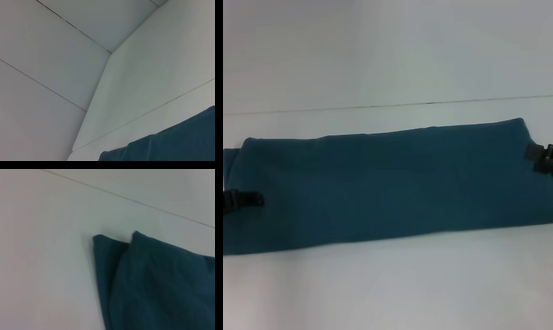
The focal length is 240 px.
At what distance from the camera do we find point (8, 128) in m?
0.950

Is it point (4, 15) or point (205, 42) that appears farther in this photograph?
point (4, 15)

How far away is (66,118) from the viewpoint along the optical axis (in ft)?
3.594

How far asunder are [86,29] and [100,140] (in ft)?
2.306

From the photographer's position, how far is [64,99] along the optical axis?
1.125 m

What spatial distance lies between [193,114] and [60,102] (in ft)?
2.500

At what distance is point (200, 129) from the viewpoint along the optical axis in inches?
16.09

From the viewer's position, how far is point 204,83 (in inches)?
18.78

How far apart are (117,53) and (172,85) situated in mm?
715

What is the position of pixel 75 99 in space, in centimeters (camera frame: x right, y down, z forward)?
(-15.7, 9.2, 115.4)

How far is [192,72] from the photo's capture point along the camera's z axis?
0.538m

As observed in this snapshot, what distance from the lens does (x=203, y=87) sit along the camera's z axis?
0.470 metres

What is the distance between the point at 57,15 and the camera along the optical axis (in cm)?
127.5

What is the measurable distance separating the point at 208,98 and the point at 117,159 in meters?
0.273

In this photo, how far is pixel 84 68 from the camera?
1249mm

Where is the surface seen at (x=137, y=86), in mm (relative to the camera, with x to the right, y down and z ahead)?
(97, 20, 762)

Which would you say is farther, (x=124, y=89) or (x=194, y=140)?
(x=124, y=89)

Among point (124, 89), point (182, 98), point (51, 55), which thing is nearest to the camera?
point (182, 98)

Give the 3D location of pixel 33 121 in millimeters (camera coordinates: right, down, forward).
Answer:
(-314, 176, 1010)

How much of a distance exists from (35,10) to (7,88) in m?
0.442

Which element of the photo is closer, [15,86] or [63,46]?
[15,86]

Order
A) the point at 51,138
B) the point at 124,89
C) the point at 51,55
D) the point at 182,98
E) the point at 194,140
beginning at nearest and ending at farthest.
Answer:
the point at 194,140, the point at 182,98, the point at 124,89, the point at 51,138, the point at 51,55

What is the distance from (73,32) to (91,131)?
60.6cm
